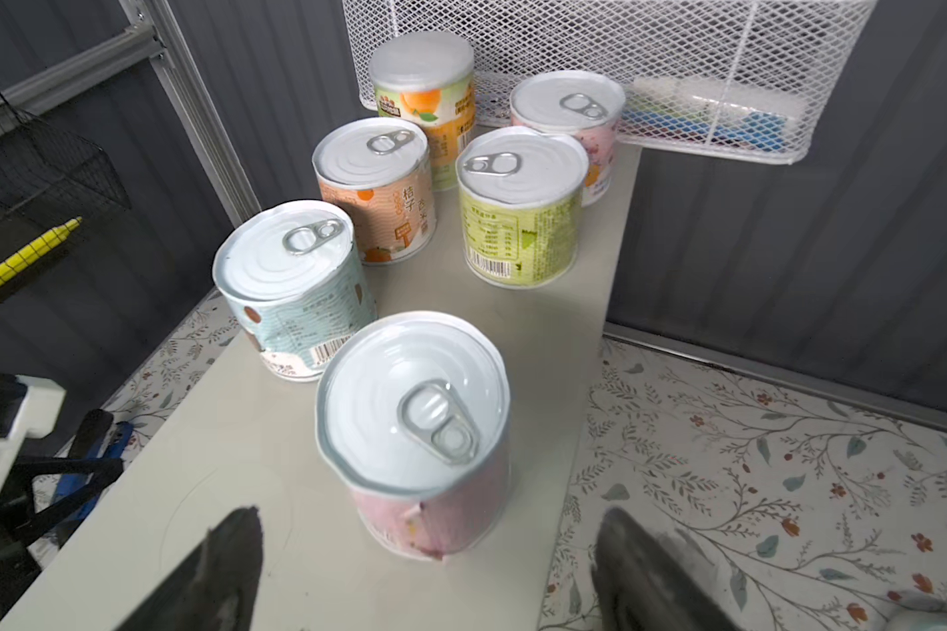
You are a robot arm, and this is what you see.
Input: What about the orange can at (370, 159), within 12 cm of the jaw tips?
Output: no
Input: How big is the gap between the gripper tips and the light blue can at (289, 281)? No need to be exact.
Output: approx. 15 cm
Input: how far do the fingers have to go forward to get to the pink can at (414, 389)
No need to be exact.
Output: approx. 7 cm
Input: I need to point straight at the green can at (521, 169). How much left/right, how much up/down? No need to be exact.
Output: right: 6 cm, then up: 2 cm
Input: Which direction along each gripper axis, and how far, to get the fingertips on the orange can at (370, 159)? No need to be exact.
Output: left: 3 cm, then up: 2 cm, then forward: 23 cm
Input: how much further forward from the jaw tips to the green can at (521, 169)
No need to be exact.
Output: approx. 19 cm
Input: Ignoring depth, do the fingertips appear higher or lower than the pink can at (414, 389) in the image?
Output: lower
